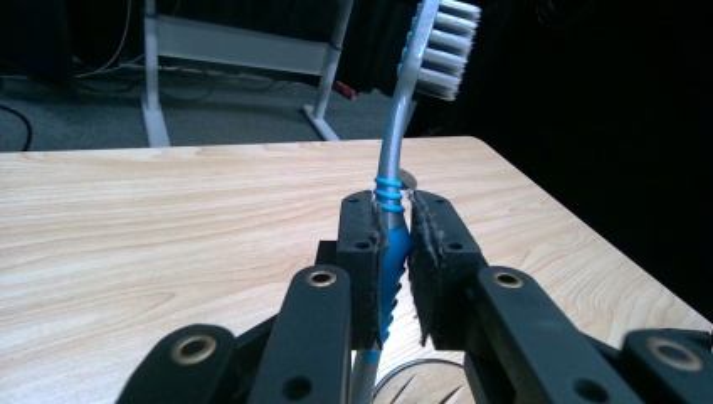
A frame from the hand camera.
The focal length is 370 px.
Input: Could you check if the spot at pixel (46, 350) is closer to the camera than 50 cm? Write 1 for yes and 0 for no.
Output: 1
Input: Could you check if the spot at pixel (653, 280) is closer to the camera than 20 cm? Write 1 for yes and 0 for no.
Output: 0
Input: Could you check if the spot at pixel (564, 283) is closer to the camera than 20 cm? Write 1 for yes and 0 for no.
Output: 0
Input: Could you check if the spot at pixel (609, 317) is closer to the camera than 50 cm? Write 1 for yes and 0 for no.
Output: 1
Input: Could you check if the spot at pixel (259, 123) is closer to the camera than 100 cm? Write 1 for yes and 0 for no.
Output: 0
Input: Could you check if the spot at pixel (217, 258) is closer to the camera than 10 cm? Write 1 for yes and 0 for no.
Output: 0
